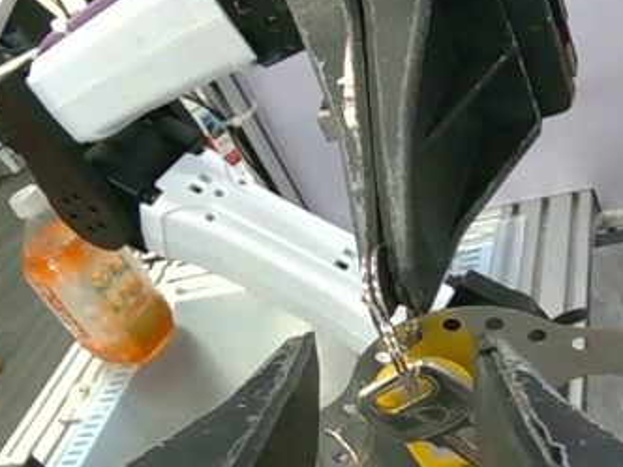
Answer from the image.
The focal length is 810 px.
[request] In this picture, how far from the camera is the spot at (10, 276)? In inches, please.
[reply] Its depth is about 130 in.
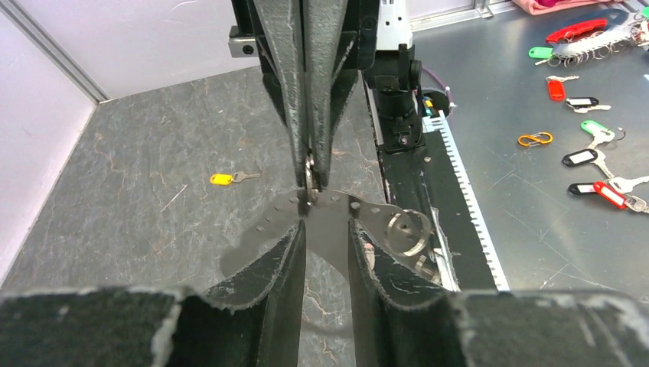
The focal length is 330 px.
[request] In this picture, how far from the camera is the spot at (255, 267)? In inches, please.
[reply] Its depth is about 4 in.
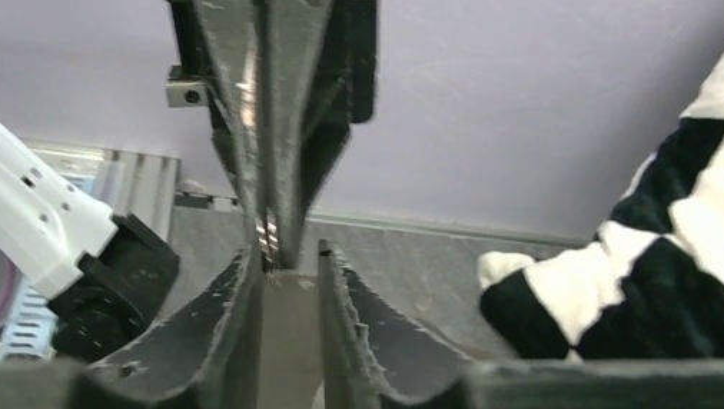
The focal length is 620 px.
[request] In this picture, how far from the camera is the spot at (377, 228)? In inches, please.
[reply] Its depth is about 30 in.
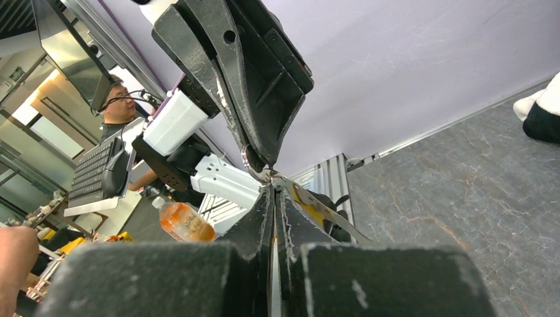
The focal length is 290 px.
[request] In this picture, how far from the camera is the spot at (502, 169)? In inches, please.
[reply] Its depth is about 19 in.
